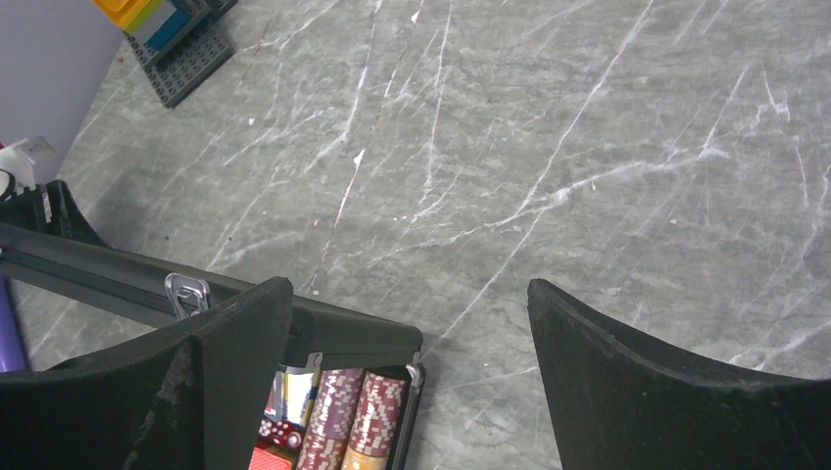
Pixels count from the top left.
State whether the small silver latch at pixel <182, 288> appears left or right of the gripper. Left, that's it.
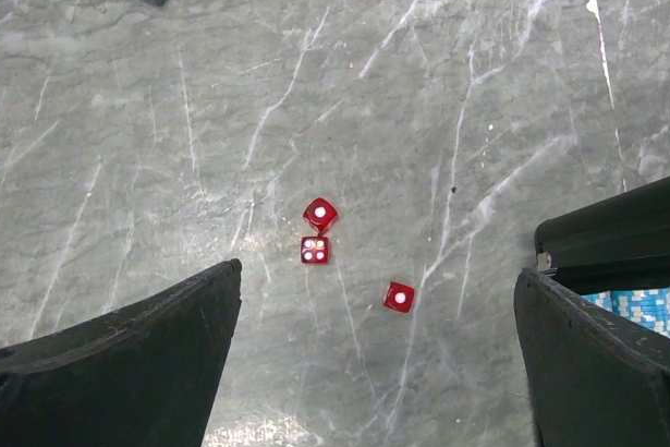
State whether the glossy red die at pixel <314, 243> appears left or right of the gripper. Left, that's it.
